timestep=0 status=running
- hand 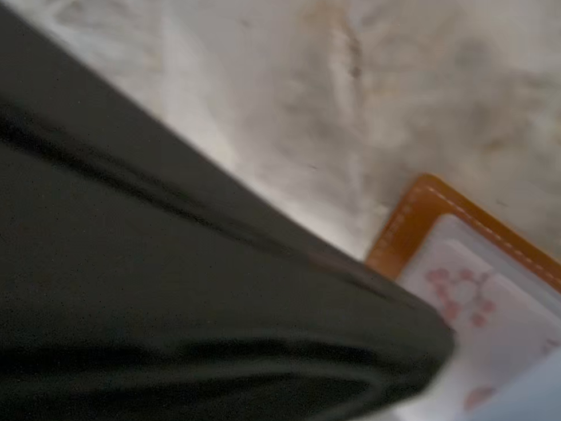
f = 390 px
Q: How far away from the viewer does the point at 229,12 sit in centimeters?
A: Depth: 15.3 cm.
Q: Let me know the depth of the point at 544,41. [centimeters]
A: That's 9.1 cm.
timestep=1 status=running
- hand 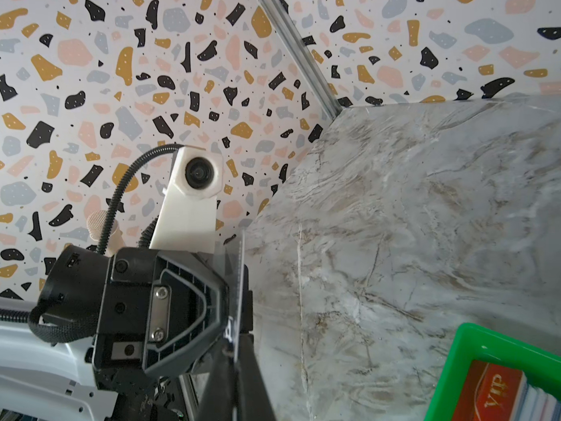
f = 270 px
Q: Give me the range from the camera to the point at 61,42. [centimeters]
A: The point at 61,42 sits about 46.9 cm away.
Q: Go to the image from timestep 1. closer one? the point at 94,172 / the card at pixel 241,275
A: The card at pixel 241,275 is in front.
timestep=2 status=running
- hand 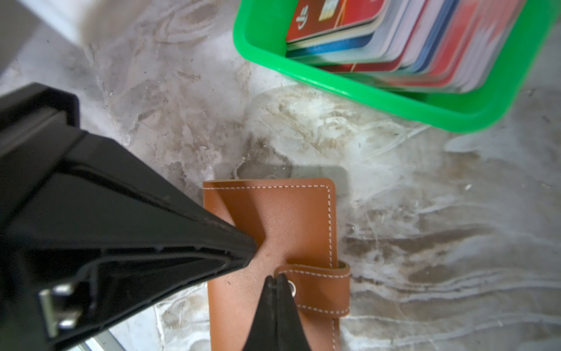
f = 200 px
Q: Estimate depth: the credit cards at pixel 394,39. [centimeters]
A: Around 6.6 cm.
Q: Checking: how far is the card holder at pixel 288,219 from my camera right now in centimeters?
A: That's 10.2 cm.
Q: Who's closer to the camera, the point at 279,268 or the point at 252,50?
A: Closer: the point at 252,50
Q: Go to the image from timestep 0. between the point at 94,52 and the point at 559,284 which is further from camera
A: The point at 94,52 is further.
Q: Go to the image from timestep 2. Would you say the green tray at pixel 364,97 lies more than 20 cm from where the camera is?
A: No
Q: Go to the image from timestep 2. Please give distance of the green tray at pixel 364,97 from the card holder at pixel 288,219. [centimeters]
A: Around 6.2 cm.
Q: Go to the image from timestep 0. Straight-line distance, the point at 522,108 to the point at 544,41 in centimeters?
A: They're about 1.6 cm apart.
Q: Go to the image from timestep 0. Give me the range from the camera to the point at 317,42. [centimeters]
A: Its depth is about 13.1 cm.
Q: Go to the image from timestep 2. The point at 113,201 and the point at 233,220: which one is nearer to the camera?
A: It's the point at 113,201.
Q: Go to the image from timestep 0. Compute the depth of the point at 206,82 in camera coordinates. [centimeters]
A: It's roughly 16.0 cm from the lens.
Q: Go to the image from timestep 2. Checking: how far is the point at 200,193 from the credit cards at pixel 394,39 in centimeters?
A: Best guess: 12.5 cm.
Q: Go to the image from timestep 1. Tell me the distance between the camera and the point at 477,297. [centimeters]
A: 36.1 cm or so.
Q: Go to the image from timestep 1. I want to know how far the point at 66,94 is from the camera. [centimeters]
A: Close to 49.3 cm.
